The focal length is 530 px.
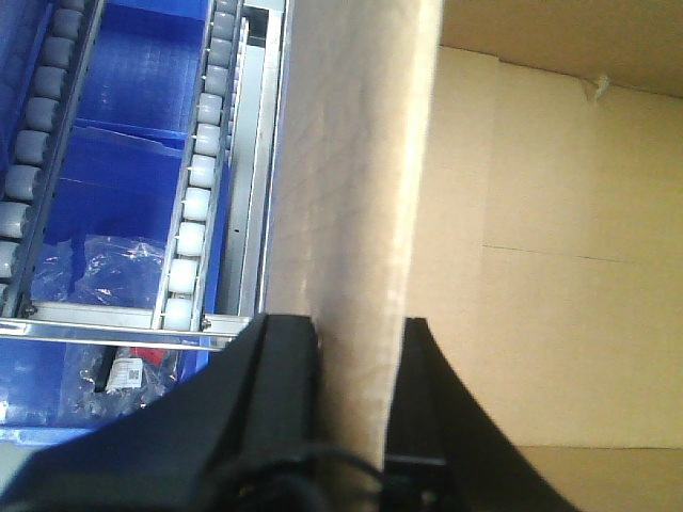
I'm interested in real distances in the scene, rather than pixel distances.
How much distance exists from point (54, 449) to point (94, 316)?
0.438 metres

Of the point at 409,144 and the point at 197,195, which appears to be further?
the point at 197,195

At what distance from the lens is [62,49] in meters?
0.558

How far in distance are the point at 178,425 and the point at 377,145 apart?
0.164 ft

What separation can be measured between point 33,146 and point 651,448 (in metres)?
0.571

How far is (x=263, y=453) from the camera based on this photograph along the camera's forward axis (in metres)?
0.073

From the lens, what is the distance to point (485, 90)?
36.0 centimetres

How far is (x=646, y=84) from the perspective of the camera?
1.251 ft

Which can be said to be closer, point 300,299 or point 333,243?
point 333,243

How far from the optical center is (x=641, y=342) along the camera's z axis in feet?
1.234

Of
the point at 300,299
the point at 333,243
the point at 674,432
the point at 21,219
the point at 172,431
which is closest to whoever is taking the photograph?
the point at 172,431

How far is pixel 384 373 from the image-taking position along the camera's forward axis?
81 millimetres

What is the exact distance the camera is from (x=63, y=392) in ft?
2.693

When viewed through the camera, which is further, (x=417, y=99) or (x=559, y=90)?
(x=559, y=90)

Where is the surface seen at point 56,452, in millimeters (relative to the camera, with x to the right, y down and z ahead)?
(-33, 27, 64)

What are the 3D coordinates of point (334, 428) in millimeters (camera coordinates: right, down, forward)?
(1, 32, 86)

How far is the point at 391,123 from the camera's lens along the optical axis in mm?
81

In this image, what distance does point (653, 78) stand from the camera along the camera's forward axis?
1.209 feet

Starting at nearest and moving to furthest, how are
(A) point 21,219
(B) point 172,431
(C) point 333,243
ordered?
(B) point 172,431, (C) point 333,243, (A) point 21,219

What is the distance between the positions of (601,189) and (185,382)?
0.365 m

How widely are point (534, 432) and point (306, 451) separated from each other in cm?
32.8

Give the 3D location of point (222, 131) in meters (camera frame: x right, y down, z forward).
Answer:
(-0.111, -0.102, 0.545)
